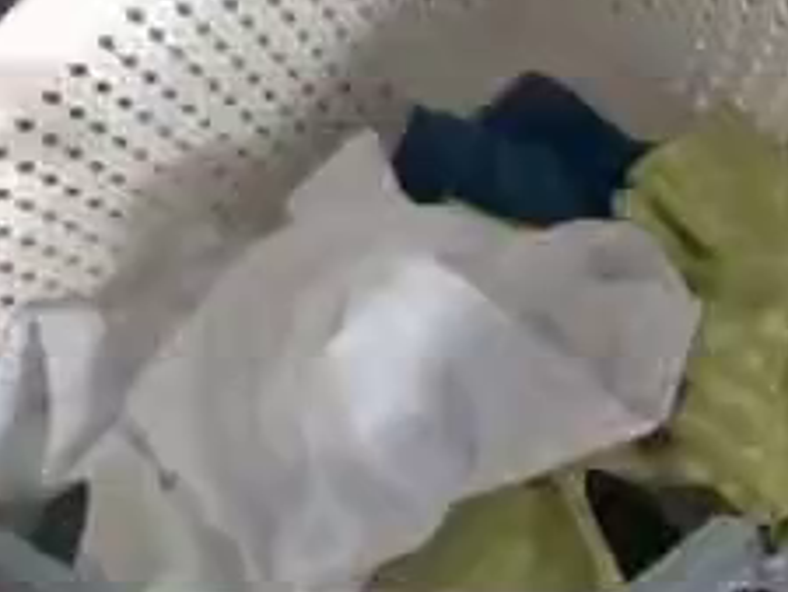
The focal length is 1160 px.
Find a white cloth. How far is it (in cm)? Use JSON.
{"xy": [313, 383], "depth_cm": 37.4}
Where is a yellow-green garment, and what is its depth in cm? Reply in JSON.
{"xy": [758, 439], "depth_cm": 37.2}
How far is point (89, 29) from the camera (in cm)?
37.0
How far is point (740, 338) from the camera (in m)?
0.360
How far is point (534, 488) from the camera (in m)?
0.371
